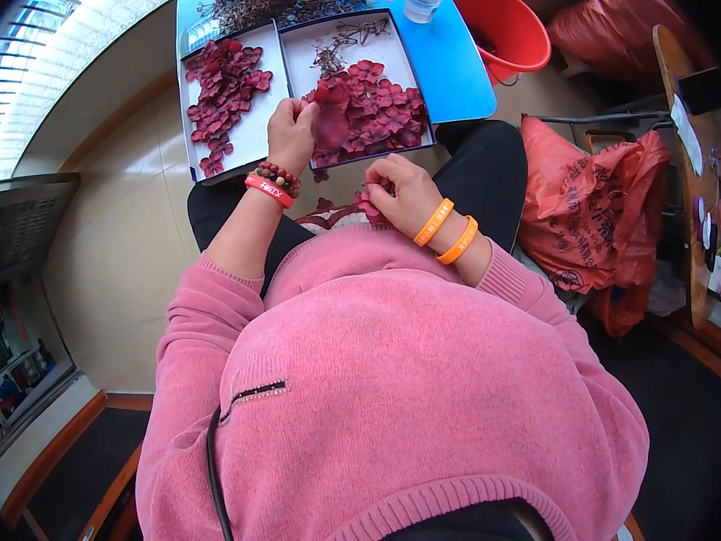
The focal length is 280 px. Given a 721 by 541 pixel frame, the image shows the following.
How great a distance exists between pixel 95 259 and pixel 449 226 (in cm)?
199.8

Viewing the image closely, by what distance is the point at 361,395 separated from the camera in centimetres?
15.2

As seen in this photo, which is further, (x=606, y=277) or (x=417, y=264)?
(x=606, y=277)

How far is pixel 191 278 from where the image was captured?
0.257 m

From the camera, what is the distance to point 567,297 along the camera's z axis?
73.9 centimetres

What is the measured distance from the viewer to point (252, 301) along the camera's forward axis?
298 millimetres

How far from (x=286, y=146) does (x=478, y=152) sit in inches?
13.21

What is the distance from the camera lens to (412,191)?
27.3 centimetres

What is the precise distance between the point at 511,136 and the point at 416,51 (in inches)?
9.29

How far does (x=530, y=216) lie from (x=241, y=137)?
643mm

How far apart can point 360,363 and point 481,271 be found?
0.632ft

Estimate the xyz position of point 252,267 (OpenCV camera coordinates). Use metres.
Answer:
(-0.126, -0.003, 0.306)

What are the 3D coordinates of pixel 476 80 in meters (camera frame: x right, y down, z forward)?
(0.224, -0.361, 0.401)

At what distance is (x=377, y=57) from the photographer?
1.278 ft

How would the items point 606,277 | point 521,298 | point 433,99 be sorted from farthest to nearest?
point 606,277 → point 433,99 → point 521,298

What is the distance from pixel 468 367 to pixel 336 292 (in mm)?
111

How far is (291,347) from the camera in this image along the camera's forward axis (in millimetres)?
164

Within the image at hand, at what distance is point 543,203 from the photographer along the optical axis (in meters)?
0.536

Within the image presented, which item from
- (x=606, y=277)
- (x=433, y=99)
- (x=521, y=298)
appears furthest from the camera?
(x=606, y=277)

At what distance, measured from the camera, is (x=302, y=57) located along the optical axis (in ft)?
1.274

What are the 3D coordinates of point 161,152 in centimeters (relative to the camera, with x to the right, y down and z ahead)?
(-80.0, -48.5, 82.8)

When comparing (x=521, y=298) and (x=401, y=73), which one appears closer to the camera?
(x=521, y=298)

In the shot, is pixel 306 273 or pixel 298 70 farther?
pixel 298 70
